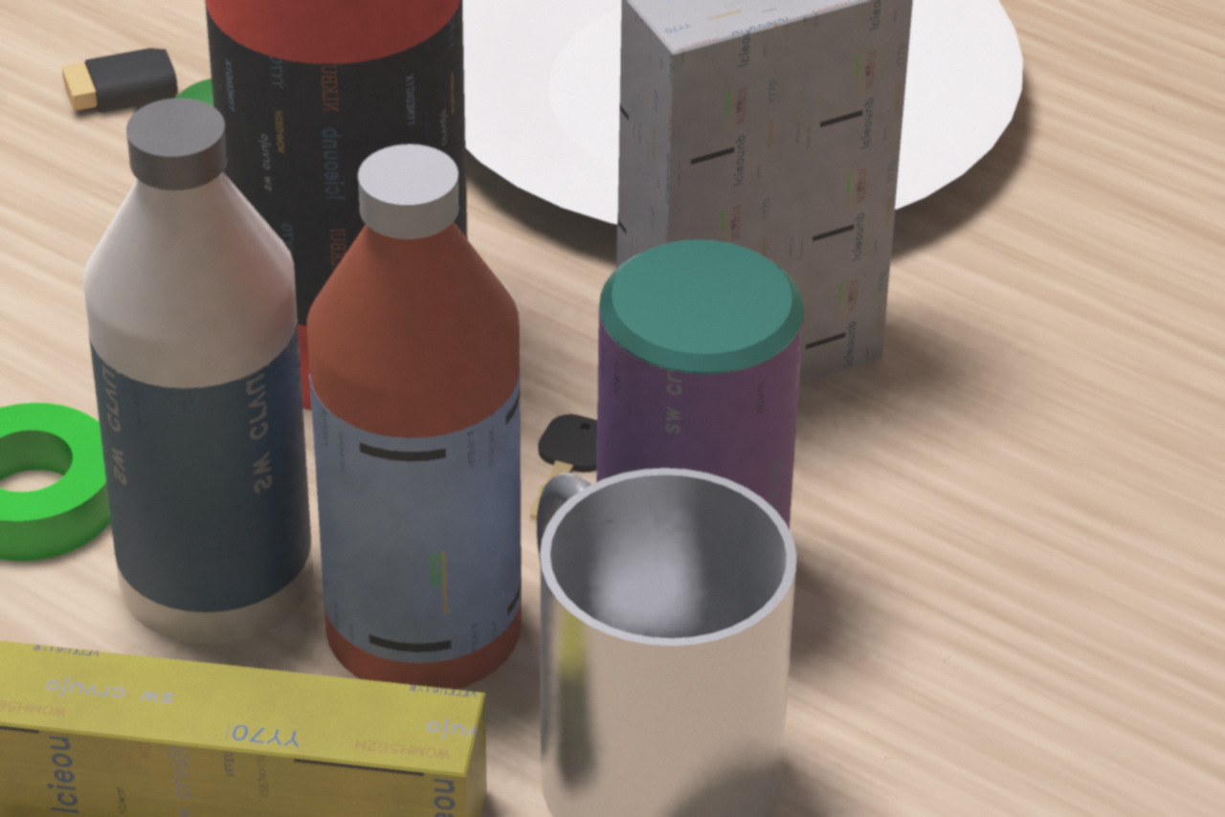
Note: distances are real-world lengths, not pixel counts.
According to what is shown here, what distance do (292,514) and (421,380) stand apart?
4.34 inches

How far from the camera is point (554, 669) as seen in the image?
1.02 meters

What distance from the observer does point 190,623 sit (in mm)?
1118

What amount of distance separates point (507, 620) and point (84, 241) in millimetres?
279

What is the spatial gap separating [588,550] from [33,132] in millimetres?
397

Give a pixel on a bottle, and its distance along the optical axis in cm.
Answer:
[416, 437], 103.3 cm

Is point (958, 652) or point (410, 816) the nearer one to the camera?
point (410, 816)

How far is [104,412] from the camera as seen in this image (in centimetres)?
107.7

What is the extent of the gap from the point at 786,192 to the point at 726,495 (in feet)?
0.53

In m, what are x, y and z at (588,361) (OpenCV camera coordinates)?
(-0.009, -0.018, 1.237)

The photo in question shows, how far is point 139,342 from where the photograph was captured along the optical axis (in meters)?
1.04

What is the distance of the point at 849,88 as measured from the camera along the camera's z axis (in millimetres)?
1146

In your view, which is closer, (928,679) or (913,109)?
(928,679)

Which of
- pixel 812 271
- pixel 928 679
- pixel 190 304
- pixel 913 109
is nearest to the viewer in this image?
pixel 190 304

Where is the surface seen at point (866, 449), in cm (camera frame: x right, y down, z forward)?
(9.1, 1.5, 120.2)

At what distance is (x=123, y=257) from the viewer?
40.85 inches

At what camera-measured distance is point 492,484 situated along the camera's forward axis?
1.06 meters

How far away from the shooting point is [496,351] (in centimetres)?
103.1
